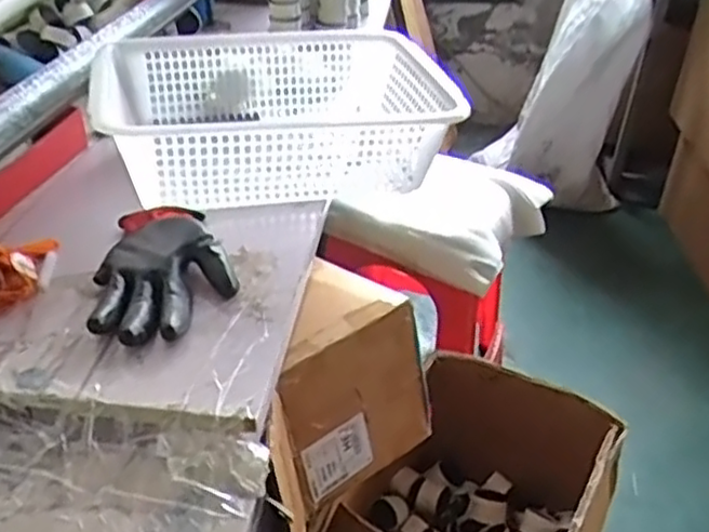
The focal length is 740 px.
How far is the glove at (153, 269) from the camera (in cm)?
66.6
